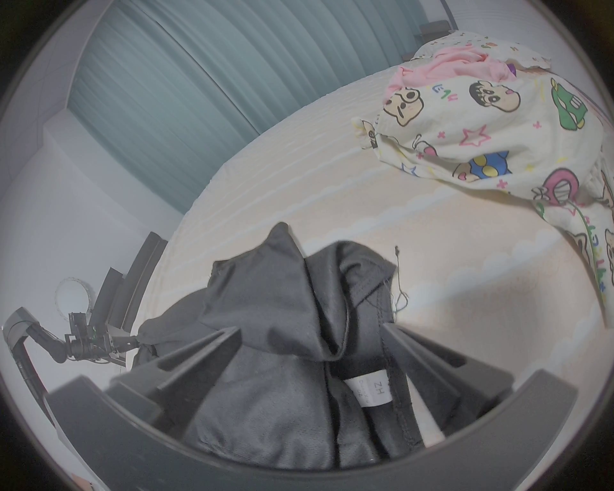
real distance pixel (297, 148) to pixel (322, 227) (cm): 29.9
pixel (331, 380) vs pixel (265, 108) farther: pixel (265, 108)
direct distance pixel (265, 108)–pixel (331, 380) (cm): 159.3
